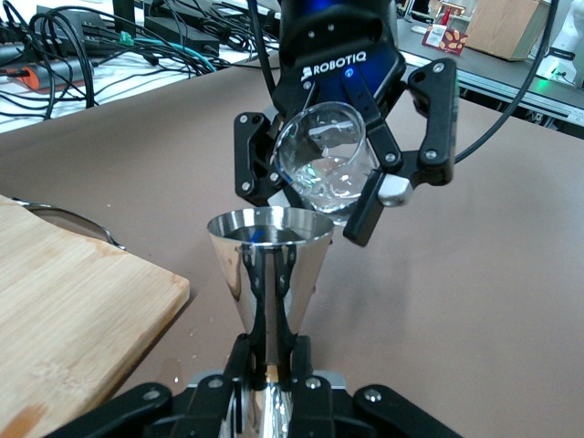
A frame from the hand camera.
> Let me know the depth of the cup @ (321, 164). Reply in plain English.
Estimated at 205 mm.
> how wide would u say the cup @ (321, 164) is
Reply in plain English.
About 56 mm across.
